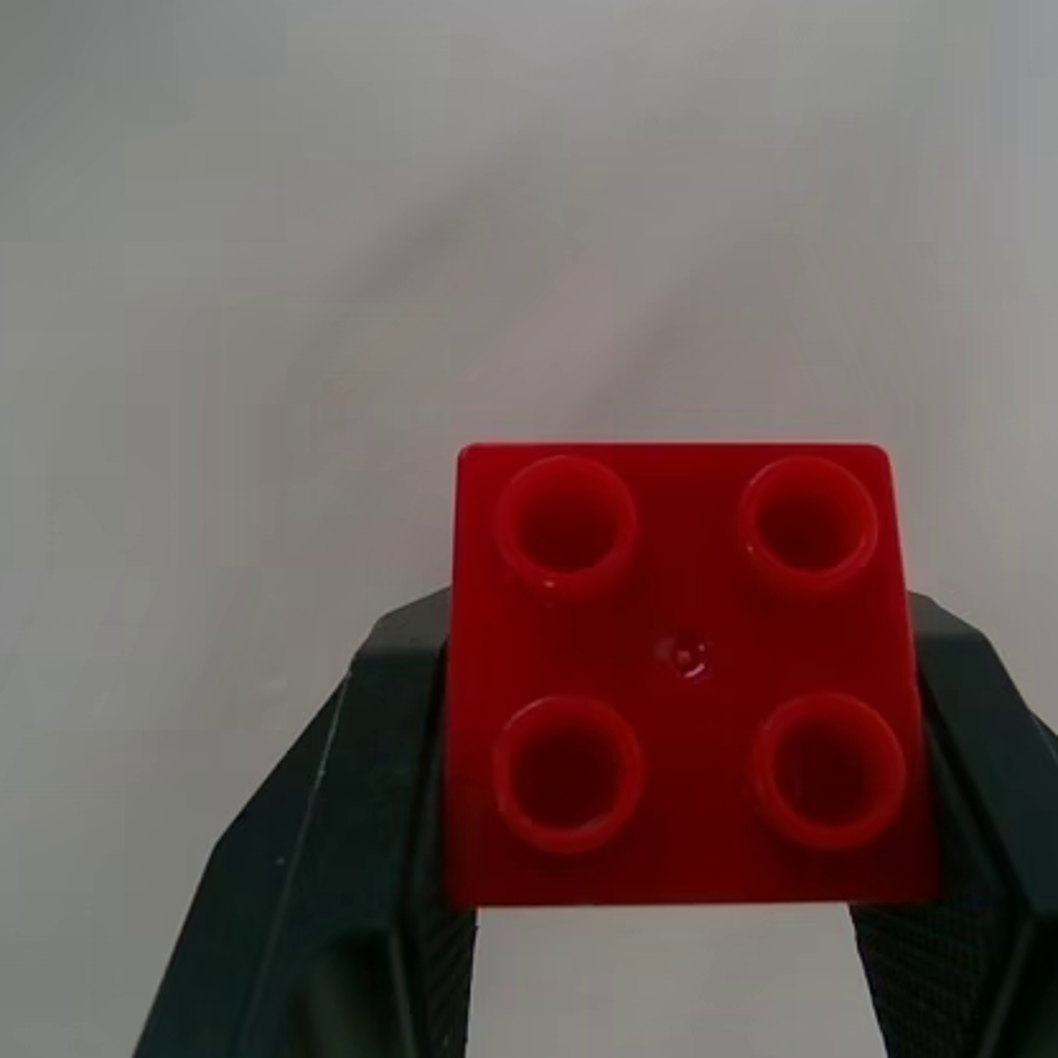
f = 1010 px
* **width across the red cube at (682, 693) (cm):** 3
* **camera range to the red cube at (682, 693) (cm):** 7
